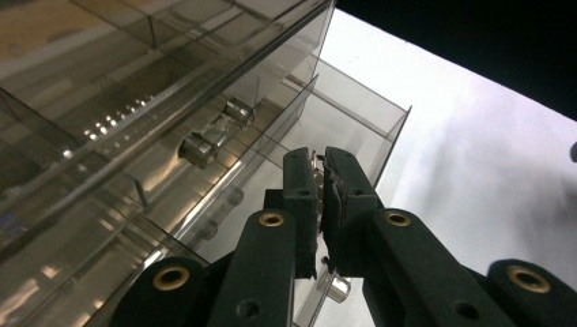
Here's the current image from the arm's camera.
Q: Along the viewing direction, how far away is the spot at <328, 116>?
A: Around 25.9 cm.
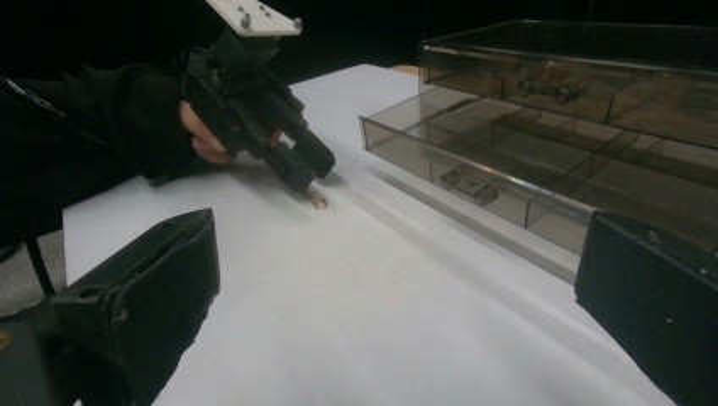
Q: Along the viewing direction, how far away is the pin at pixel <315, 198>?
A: Around 30.4 cm.
